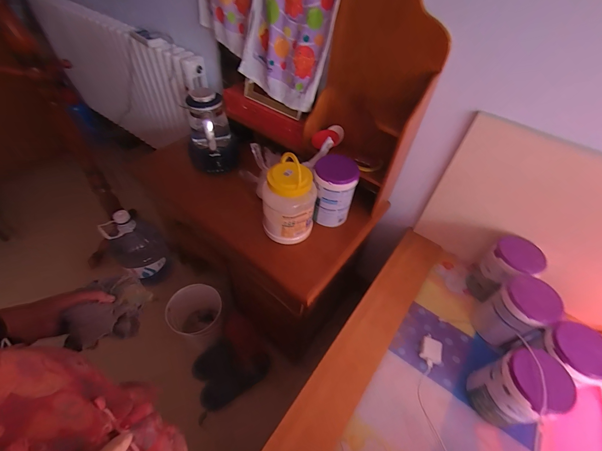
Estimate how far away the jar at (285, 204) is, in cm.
83.2
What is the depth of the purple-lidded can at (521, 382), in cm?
65.8
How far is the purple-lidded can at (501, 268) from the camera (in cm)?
85.9
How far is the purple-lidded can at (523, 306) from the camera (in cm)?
78.2
